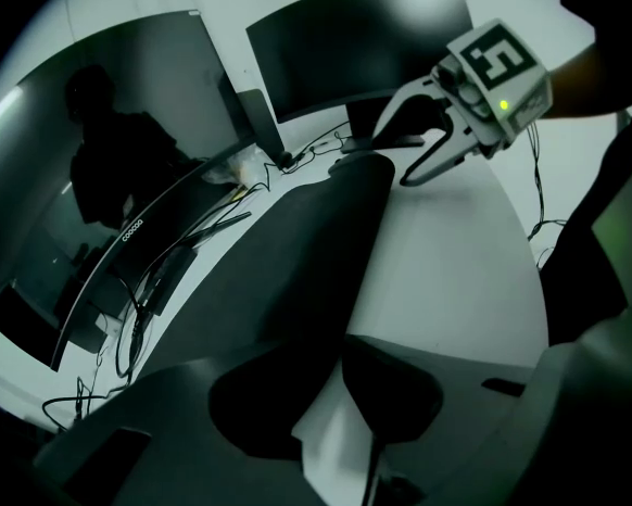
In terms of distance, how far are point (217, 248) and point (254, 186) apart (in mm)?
174

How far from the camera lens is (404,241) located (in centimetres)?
15.3

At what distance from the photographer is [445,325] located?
9.3 cm

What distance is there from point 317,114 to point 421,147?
440 mm

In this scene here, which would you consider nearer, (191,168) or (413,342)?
(413,342)

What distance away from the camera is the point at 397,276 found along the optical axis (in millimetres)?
131

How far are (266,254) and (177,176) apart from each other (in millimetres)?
235

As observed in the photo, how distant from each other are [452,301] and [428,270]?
33 millimetres

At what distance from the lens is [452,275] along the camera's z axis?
0.374ft

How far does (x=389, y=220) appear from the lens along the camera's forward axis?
0.586ft

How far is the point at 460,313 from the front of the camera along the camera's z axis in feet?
0.305

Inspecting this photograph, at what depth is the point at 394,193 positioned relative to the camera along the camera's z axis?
211 millimetres

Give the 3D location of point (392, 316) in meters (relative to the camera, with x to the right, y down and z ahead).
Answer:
(0.057, 0.047, 0.111)

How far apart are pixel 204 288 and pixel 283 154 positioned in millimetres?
475

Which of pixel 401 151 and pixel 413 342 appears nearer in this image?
pixel 413 342

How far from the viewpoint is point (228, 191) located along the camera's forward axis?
15.95 inches

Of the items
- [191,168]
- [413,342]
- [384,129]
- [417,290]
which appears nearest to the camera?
[413,342]

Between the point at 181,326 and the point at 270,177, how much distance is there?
34.9 cm

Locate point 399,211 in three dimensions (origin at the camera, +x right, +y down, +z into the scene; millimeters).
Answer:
(101, -52, 184)

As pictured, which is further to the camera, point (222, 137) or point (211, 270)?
point (222, 137)

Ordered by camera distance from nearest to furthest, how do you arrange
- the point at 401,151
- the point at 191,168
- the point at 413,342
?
the point at 413,342 < the point at 191,168 < the point at 401,151

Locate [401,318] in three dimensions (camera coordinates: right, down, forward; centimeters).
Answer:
(6.3, 4.8, 10.8)

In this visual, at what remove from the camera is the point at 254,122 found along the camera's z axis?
0.402m
